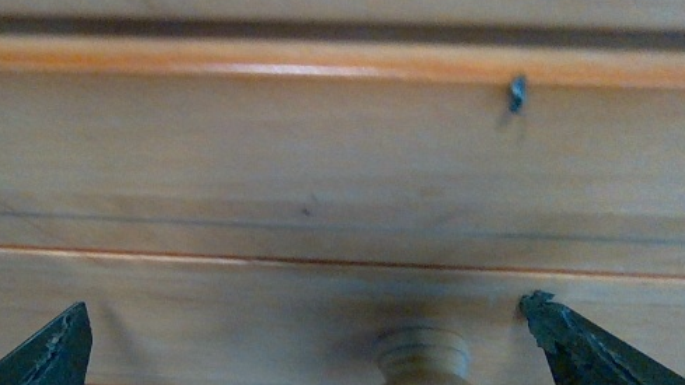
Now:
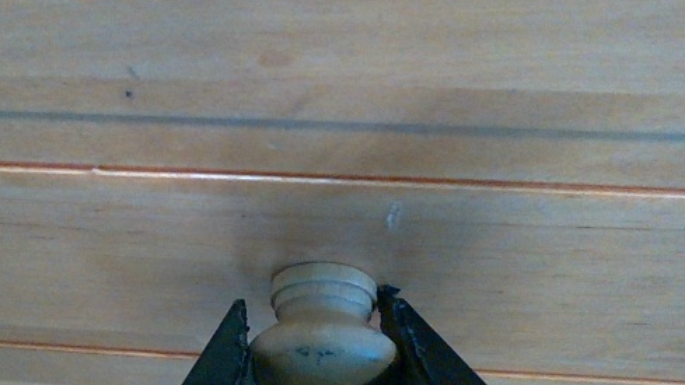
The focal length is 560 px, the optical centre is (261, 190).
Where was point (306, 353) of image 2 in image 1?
moved
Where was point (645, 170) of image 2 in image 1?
out of view
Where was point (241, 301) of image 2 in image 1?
on the gripper
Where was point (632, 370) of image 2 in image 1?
out of view
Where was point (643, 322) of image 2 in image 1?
out of view
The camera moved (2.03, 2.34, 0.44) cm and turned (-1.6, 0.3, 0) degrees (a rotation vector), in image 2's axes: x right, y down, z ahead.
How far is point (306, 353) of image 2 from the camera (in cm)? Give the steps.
In image 1: it moved, so can't triangulate
Estimated depth ≈ 8.0 cm
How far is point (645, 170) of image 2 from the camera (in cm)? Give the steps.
In image 1: out of view, so can't triangulate
Estimated depth ≈ 7.0 cm
